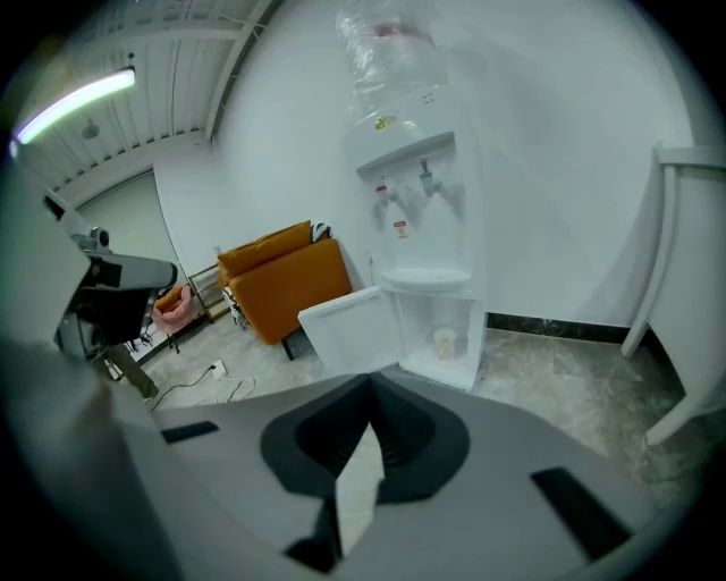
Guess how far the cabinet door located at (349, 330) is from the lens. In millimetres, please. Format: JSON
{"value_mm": 589}
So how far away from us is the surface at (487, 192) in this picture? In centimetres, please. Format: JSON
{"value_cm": 49.3}
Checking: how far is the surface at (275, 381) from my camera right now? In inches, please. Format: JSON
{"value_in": 31.0}
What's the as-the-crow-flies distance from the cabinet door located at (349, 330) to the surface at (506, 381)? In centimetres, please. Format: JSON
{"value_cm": 61.5}
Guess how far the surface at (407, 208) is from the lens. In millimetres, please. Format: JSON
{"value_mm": 384}
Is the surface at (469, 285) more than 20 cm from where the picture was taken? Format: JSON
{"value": true}
